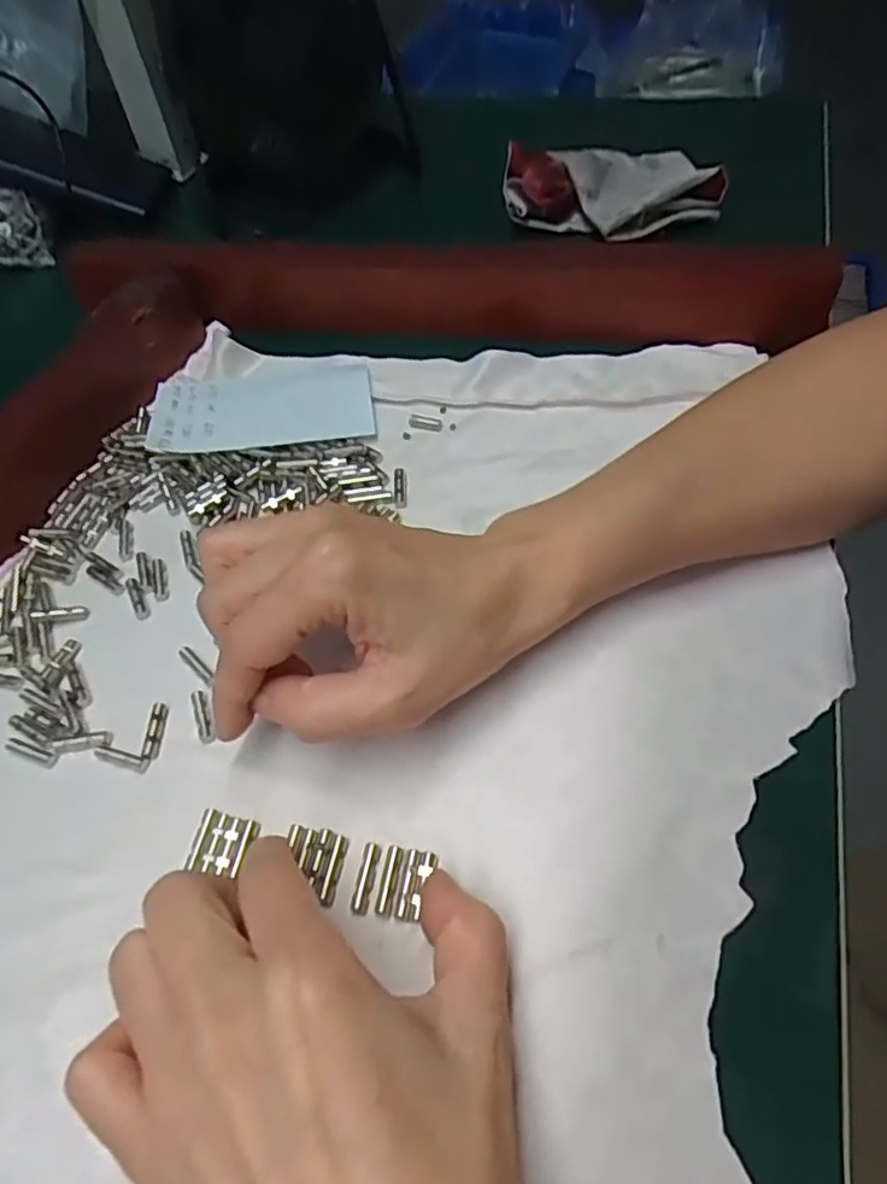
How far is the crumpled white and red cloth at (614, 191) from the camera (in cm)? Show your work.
Opposite edges: (502, 188), (723, 199)
Physical size ≈ 13.3 cm
Apparent size = sqrt((723 - 502)^2 + (199 - 188)^2) = 221 px
Focal length ≈ 700 px
Distance from the camera = focal length * physical size / apparent size = 700 * 13.3 / 221 = 42.1 cm
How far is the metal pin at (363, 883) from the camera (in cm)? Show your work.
Opposite edges: (374, 842), (357, 915)
Physical size ≈ 2.3 cm
Apparent size = sqrt((374 - 357)^2 + (915 - 842)^2) = 75 px
Distance from the camera = focal length * physical size / apparent size = 700 * 2.3 / 75 = 21.5 cm
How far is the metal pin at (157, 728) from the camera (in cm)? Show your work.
Opposite edges: (162, 703), (148, 761)
Physical size ≈ 2.2 cm
Apparent size = sqrt((162 - 148)^2 + (761 - 703)^2) = 60 px
Distance from the camera = focal length * physical size / apparent size = 700 * 2.2 / 60 = 25.7 cm
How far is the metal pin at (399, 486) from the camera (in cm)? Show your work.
Opposite edges: (400, 468), (399, 509)
Physical size ≈ 1.8 cm
Apparent size = sqrt((400 - 399)^2 + (509 - 468)^2) = 41 px
Distance from the camera = focal length * physical size / apparent size = 700 * 1.8 / 41 = 30.7 cm
